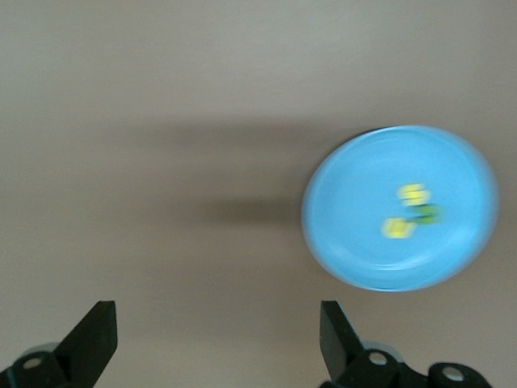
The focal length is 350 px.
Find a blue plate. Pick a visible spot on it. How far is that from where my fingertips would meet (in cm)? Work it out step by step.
Where the fingertips would meet: pixel (219, 308), depth ≈ 16.4 cm
Blue plate: pixel (400, 205), depth ≈ 40.0 cm
Ahead = object depth - fingertip depth = 40.0 - 16.4 = 23.6 cm
Right of the fingertips ≈ 19.5 cm
Down from the fingertips ≈ -3.0 cm
Straight-line distance = √(ahead² + right² + down²) = √(23.6² + 19.5² + (-3.0)²) = 30.8 cm
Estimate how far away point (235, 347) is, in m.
0.479
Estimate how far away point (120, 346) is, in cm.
49.5
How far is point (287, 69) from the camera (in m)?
0.375
